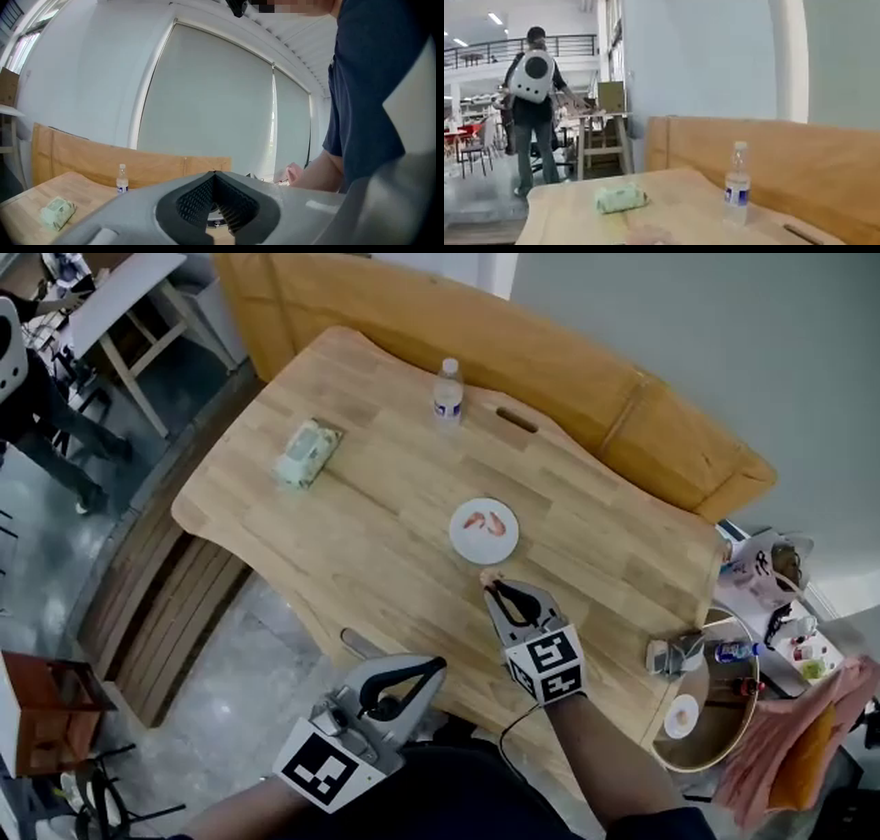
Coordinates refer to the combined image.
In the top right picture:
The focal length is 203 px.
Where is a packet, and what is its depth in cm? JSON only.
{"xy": [620, 199], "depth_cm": 65.2}
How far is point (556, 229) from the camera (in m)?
0.547
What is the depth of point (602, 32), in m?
5.392
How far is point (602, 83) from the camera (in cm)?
258.1
